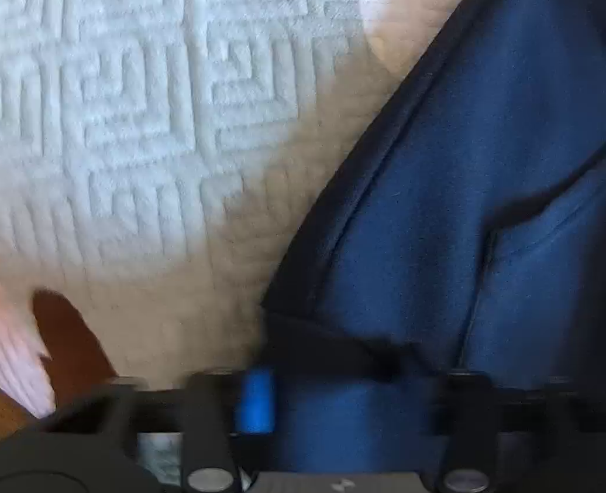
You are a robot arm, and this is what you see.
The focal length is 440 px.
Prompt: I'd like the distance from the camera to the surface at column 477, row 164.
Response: 0.155 m

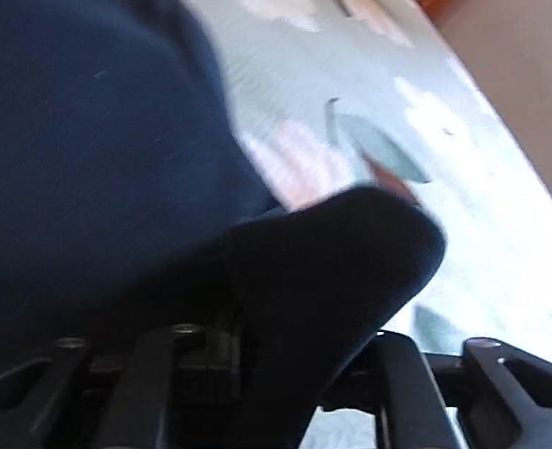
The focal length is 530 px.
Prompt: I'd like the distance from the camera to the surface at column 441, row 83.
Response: 0.884 m

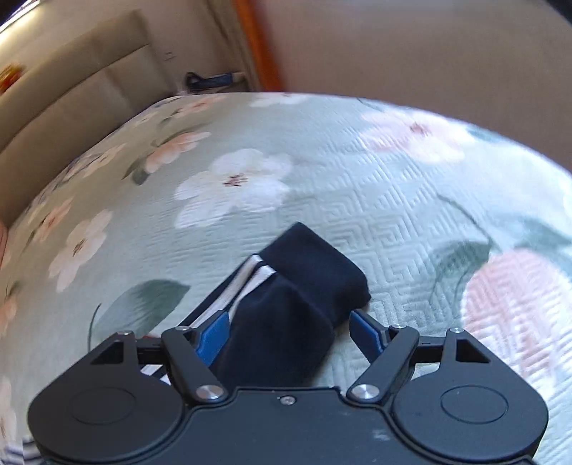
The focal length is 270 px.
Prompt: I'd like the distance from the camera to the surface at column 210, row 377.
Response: 0.063 m

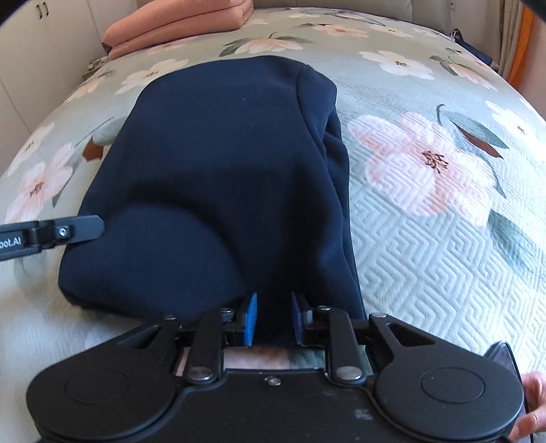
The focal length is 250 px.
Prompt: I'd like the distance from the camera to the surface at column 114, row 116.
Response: 0.391 m

